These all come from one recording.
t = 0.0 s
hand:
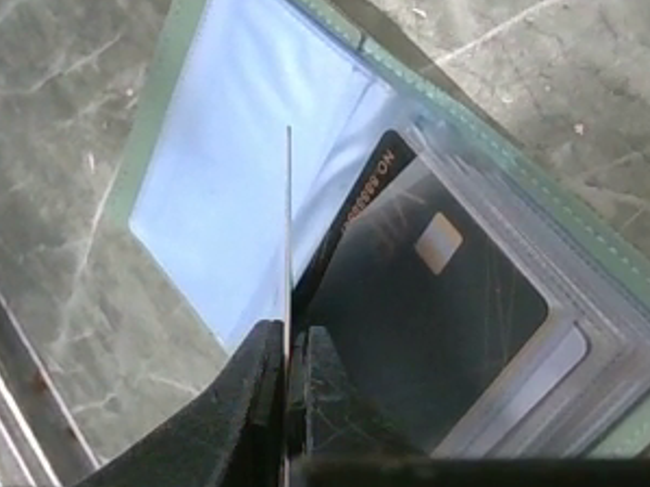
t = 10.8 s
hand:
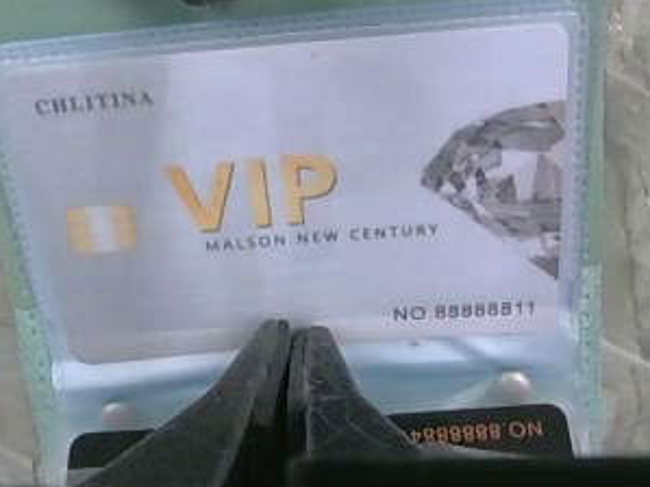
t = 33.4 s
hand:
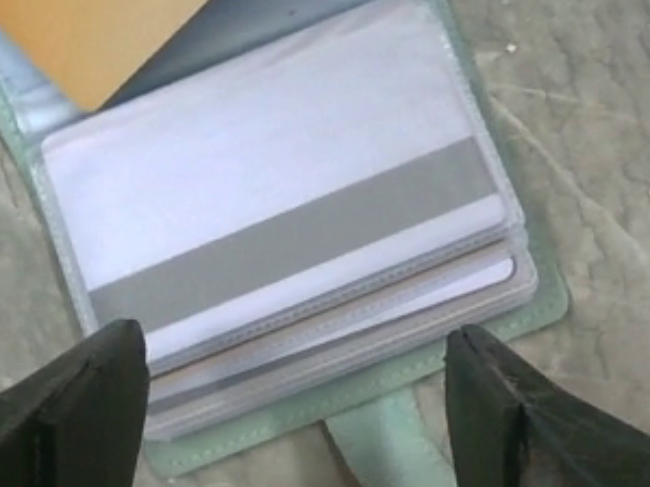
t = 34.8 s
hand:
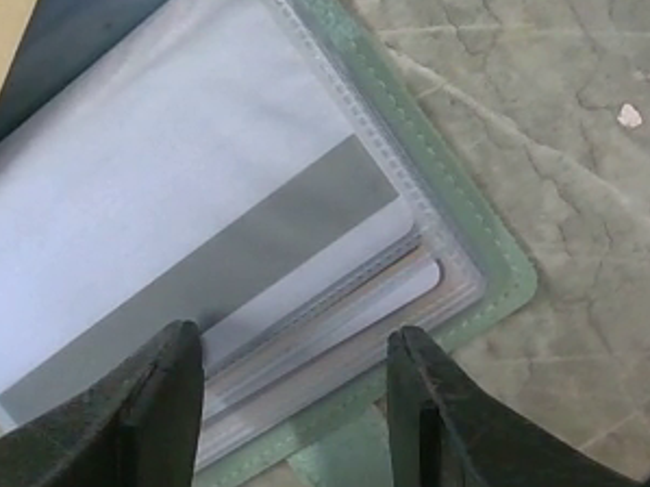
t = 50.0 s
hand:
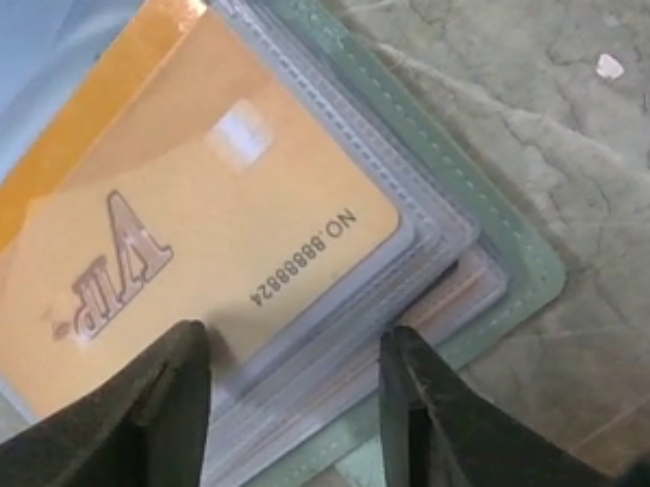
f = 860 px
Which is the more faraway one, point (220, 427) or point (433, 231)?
Point (220, 427).
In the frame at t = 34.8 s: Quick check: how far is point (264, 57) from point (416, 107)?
1.2 inches.
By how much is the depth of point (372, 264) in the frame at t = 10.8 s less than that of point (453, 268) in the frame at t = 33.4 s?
1.2 inches.
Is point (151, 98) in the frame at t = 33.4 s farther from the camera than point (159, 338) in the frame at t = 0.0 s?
No.
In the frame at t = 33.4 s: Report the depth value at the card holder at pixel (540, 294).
7.7 inches.
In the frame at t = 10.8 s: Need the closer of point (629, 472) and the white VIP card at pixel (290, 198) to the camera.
Point (629, 472).
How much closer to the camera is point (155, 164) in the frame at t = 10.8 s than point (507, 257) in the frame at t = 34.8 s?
0.8 inches.
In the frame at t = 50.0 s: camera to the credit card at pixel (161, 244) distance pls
6.0 inches.
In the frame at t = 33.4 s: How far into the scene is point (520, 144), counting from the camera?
7.8 inches.
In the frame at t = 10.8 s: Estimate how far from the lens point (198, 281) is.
5.7 inches.
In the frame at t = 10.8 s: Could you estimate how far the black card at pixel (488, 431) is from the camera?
5.7 inches.
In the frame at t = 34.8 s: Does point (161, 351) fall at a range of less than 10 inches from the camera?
Yes.
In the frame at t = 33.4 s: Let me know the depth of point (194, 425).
7.6 inches.
